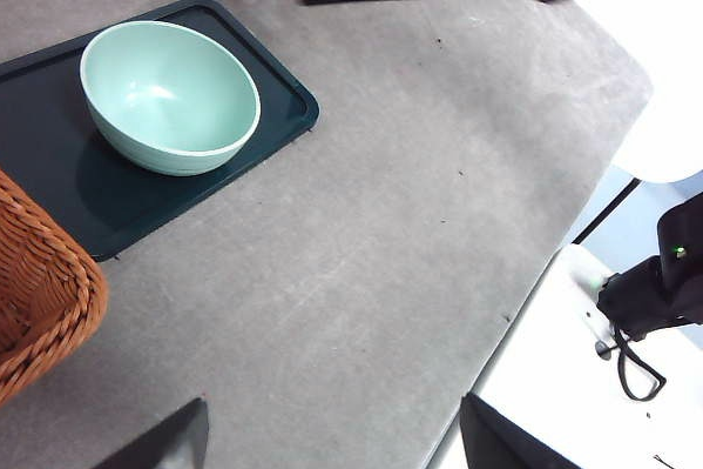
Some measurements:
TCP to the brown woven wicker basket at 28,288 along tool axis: 18.2 centimetres
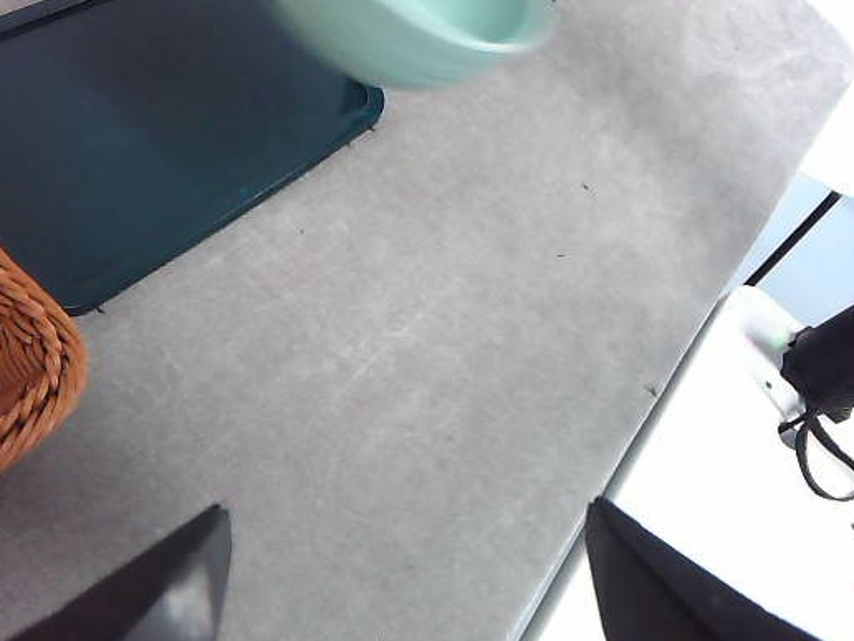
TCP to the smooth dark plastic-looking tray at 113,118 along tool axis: 32.1 centimetres
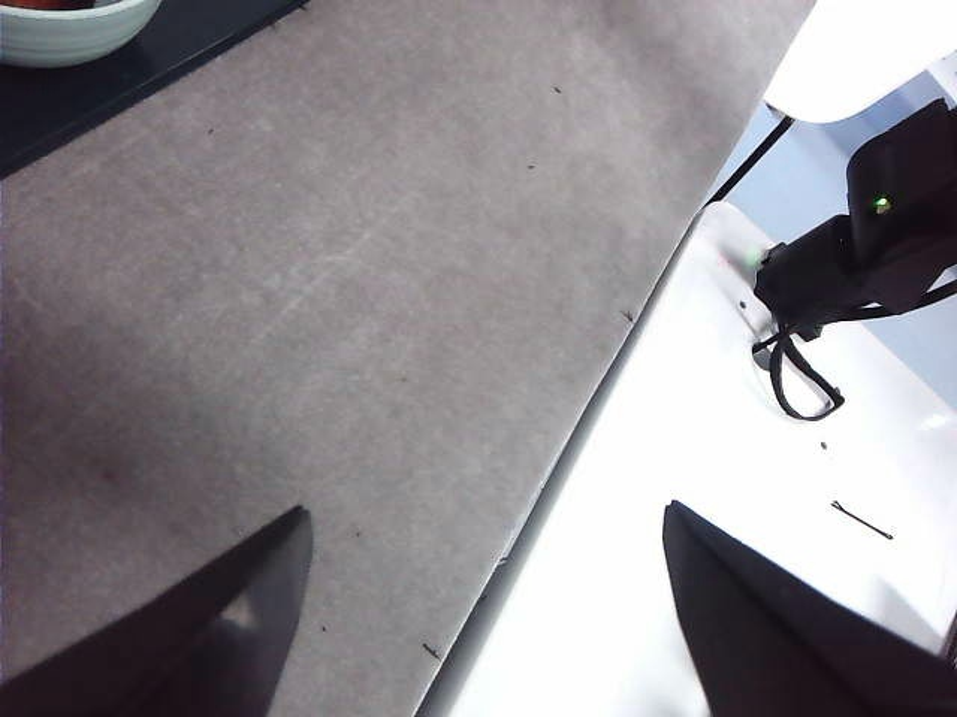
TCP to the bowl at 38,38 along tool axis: 15.8 centimetres
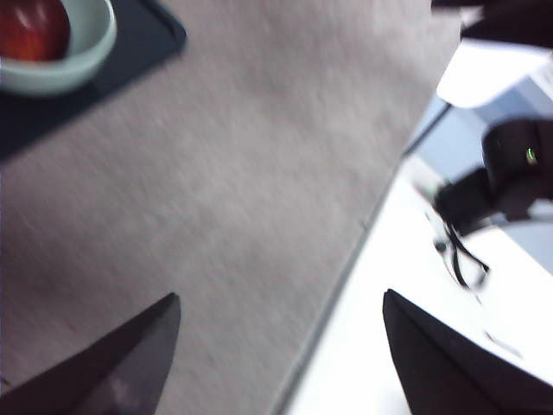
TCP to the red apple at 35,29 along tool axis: 19.9 centimetres
